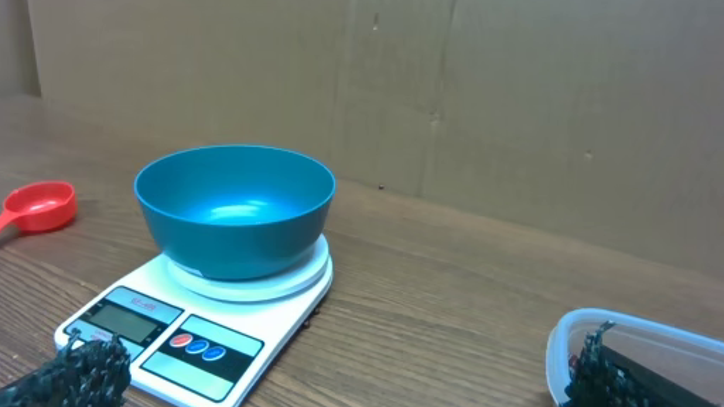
With the camera unmoved, the horizontal direction the blue bowl located at <235, 209> must move in to be centred is right.
To bring the white scale located at <181, 341> to the horizontal middle of the image, push it to the right.
The vertical direction in the picture that takes the blue bowl located at <235, 209> to the white scale located at <181, 341> is down.
